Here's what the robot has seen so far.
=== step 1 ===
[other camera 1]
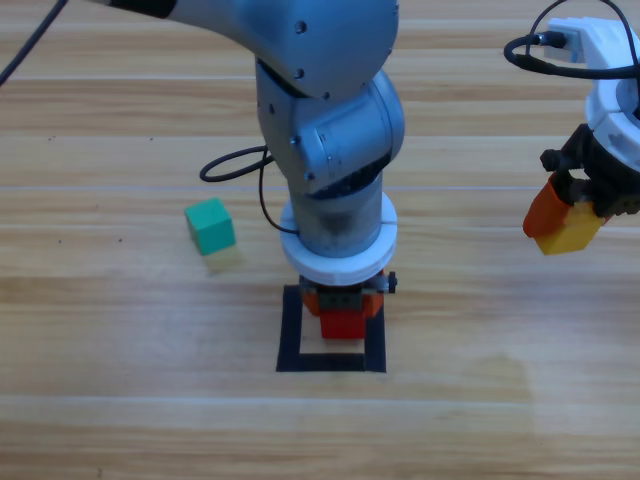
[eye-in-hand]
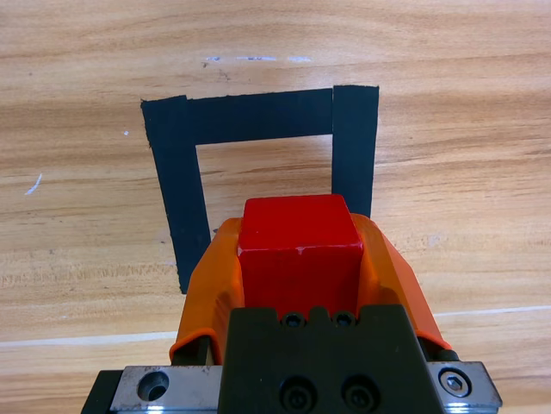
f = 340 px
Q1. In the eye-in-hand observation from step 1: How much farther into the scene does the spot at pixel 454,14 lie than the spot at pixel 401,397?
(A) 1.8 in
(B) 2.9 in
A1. (B)

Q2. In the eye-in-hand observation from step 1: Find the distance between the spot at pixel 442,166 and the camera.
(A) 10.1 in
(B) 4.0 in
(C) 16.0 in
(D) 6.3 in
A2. (D)

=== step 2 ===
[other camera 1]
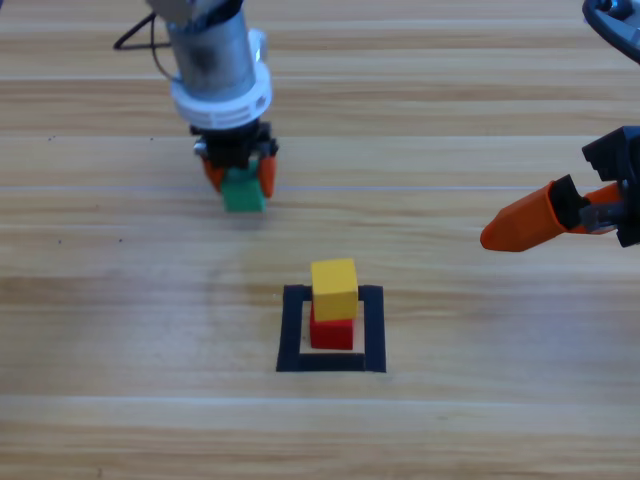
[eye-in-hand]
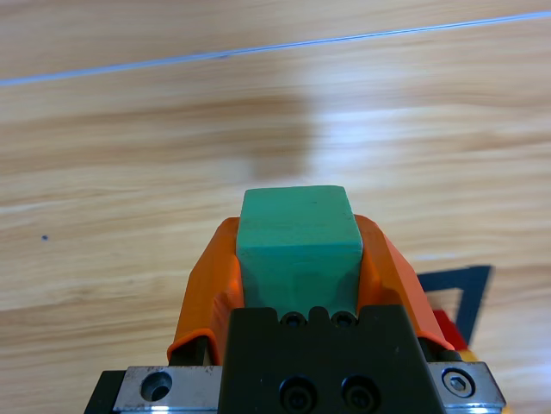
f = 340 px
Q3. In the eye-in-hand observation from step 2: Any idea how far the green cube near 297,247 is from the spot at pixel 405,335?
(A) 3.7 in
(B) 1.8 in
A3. (B)

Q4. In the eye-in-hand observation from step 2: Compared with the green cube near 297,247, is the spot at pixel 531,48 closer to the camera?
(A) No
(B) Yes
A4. (A)

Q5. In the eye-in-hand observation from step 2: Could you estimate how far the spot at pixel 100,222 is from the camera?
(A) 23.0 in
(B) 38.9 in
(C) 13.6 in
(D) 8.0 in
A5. (D)

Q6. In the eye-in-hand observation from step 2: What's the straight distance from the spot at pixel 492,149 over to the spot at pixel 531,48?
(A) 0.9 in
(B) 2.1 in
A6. (B)

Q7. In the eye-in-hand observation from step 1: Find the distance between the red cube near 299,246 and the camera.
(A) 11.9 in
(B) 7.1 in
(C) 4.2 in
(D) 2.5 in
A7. (C)

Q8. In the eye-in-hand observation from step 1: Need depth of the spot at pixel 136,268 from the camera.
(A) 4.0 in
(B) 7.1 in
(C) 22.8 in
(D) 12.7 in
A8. (B)

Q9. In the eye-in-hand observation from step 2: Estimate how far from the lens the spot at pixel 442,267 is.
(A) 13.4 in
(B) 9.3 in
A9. (B)

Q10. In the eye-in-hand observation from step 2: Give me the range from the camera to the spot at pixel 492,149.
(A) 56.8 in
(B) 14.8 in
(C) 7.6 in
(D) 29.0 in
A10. (C)

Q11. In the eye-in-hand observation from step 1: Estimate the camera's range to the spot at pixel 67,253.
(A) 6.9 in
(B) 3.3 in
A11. (A)

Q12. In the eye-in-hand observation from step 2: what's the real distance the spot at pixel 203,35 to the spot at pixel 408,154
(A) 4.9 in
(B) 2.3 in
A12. (A)

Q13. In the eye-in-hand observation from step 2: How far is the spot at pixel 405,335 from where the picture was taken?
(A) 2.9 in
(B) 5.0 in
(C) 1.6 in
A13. (A)

